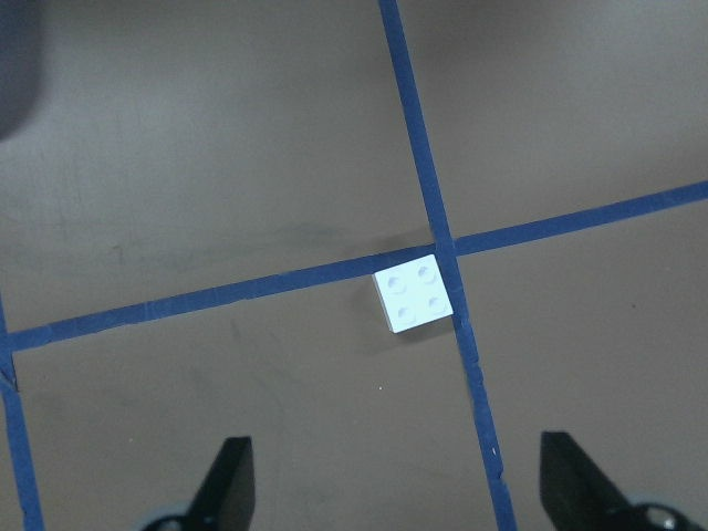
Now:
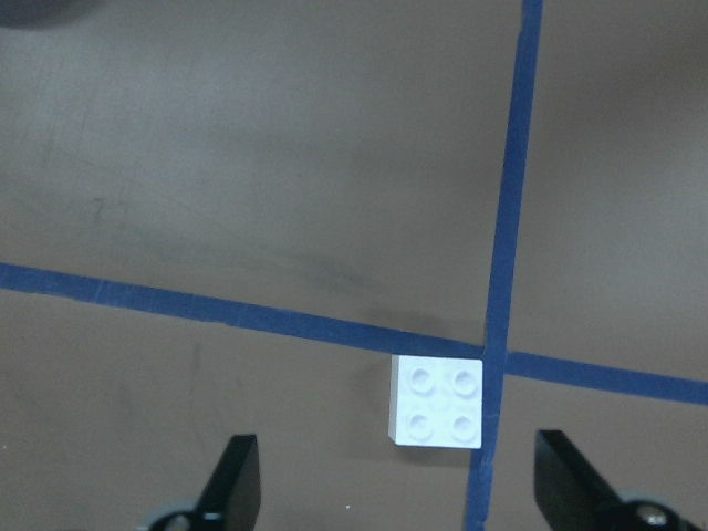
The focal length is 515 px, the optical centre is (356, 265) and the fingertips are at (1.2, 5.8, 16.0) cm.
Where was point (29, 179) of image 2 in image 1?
[60, 252]
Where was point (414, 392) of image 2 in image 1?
[393, 293]
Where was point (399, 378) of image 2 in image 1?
[380, 288]
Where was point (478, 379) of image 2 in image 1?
[434, 268]
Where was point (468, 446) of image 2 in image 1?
[444, 315]
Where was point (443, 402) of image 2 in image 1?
[415, 292]
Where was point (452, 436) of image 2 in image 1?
[431, 313]
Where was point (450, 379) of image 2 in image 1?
[415, 275]
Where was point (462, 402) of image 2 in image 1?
[429, 287]
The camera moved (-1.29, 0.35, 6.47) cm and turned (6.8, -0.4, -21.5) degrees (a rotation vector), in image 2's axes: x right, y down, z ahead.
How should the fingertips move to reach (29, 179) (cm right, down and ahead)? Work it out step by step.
Match in image 1: (60, 252)
Lens distortion: small
Corrected for the turn = (60, 252) rotated by (-6.8, 0.4, 21.5) degrees = (81, 206)
Shift in x = 81 - 29 = 52 px
Pixels from centre = 81 - 356 = -275 px
Depth = (focal length × move right - pixels from centre × move ahead) / shift = (515 × (-1.29) - (-275) × 6.47) / 52 = (-664.35 - (-1779.25)) / 52 = 1114.9 / 52 = 21.4 cm
Right of the camera = (x - centre x) × depth / focal length = (29 - 356) × 21.4 / 515 = -13.6 cm
Down from the camera = (y - centre y) × depth / focal length = (179 - 265) × 21.4 / 515 = -3.6 cm
Offset = (right, down, depth) - fingertips = (-13.6, -3.6, 21.4) - (1.2, 5.8, 16.0) = (-14.8, -9.4, 5.4) cm
Would the fingertips close on that exact spot? no
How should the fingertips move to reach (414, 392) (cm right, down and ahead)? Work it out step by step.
Match in image 1: (393, 293)
Lens distortion: small
Corrected for the turn = (393, 293) rotated by (-6.8, 0.4, 21.5) degrees = (373, 366)
Shift in x = 373 - 414 = -41 px
Pixels from centre = 373 - 356 = 17 px
Depth = (focal length × move right - pixels from centre × move ahead) / shift = (515 × (-1.29) - 17 × 6.47) / (-41) = (-664.35 - 109.99) / (-41) = -774.34 / (-41) = 18.9 cm
Right of the camera = (x - centre x) × depth / focal length = (414 - 356) × 18.9 / 515 = 2.1 cm
Down from the camera = (y - centre y) × depth / focal length = (392 - 265) × 18.9 / 515 = 4.7 cm
Offset = (right, down, depth) - fingertips = (2.1, 4.7, 18.9) - (1.2, 5.8, 16.0) = (0.9, -1.1, 2.9) cm
Would the fingertips close on that exact spot? no
